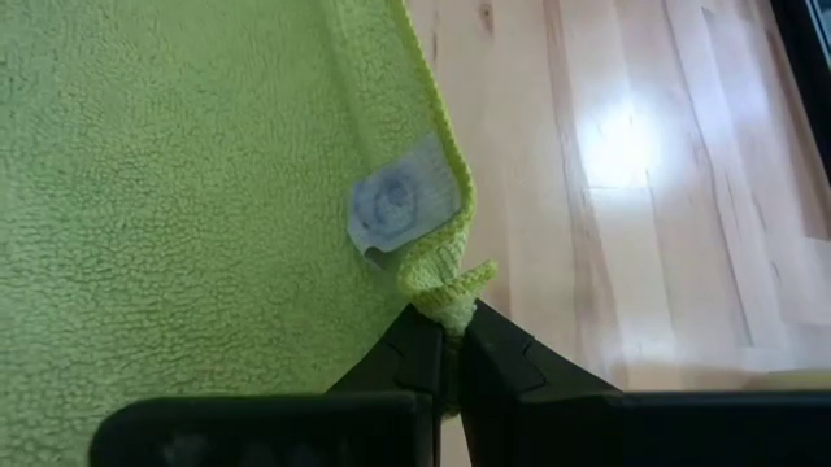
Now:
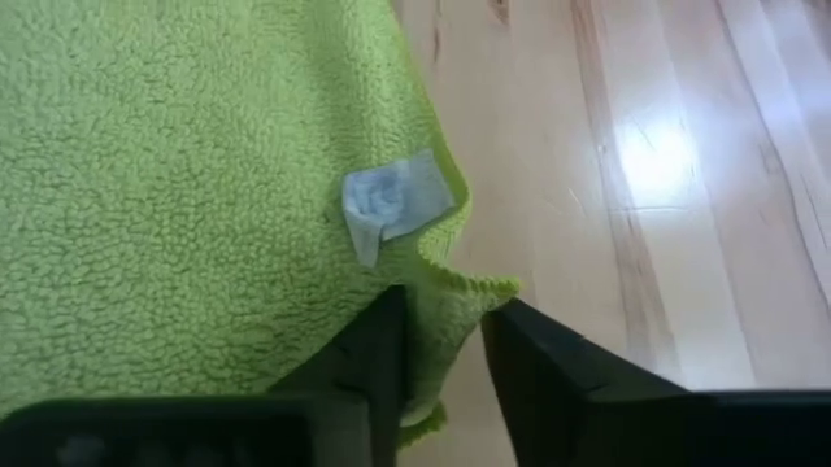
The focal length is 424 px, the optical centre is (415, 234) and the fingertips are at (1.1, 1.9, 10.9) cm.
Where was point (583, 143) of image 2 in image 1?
[549, 134]
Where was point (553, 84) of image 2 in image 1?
[527, 84]
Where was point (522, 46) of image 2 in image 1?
[504, 50]
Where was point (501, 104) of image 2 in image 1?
[486, 101]
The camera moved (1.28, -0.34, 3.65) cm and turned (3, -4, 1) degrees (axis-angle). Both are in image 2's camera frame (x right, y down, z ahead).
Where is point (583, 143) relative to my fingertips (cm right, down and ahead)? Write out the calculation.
In image 1: (549, 134)
Lens distortion: small
Without the rotation = (549, 134) rotated by (-3, 4, -1) degrees = (579, 152)
Shift in y = 152 − 143 = 9 px, too small to triangulate
Depth ≈ 17.5 cm
Right of the camera = (x − centre x) × depth / focal length = (583 − 415) × 17.5 / 424 = 6.9 cm
Down from the camera = (y − centre y) × depth / focal length = (143 − 234) × 17.5 / 424 = -3.8 cm
From the fingertips = (right, down, depth) − fingertips = (6.9, -3.8, 17.5) − (1.1, 1.9, 10.9) = (5.8, -5.7, 6.6) cm
Is that point where the fingertips would close? no
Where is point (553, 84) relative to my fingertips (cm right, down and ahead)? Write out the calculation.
In image 1: (527, 84)
Lens distortion: small, but there's too little parallax to triangulate reliably
Depth ≈ 18.0 cm
Right of the camera = (x − centre x) × depth / focal length = (553 − 415) × 18.0 / 424 = 5.9 cm
Down from the camera = (y − centre y) × depth / focal length = (84 − 234) × 18.0 / 424 = -6.4 cm
From the fingertips = (right, down, depth) − fingertips = (5.9, -6.4, 18.0) − (1.1, 1.9, 10.9) = (4.8, -8.3, 7.1) cm
Is that point where the fingertips would close? no
